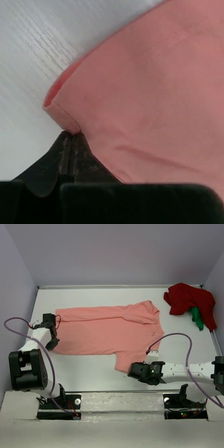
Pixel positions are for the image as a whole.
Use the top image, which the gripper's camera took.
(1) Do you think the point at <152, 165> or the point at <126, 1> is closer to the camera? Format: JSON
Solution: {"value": "point at <126, 1>"}
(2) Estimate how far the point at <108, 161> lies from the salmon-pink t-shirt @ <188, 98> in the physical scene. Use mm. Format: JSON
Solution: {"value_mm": 69}
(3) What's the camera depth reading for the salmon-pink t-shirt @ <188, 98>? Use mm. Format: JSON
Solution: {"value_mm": 167}
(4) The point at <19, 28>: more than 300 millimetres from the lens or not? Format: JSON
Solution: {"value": false}
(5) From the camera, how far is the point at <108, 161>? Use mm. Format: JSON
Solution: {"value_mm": 186}
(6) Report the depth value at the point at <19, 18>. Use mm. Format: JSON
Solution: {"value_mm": 155}
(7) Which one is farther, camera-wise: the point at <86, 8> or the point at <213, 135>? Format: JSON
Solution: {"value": "point at <213, 135>"}
